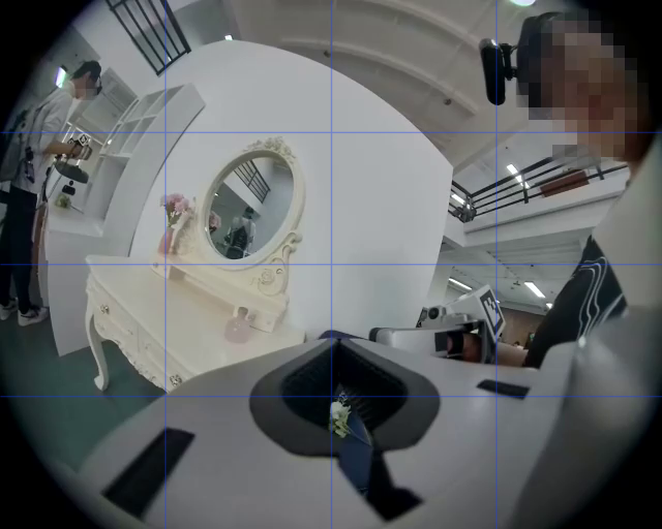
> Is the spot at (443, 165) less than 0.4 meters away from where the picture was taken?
Nope.
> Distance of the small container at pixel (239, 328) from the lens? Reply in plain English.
It's about 0.419 meters away.
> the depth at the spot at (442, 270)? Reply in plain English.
Its depth is about 3.942 meters.
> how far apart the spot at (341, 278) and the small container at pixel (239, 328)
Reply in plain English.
Around 0.473 meters, point to point.
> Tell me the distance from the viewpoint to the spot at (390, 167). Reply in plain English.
Depth: 0.752 meters.
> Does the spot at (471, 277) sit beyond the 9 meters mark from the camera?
Nope.
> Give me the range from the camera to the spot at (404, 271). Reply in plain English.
Around 0.765 meters.
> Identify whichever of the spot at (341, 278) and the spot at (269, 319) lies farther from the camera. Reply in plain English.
I think the spot at (341, 278).
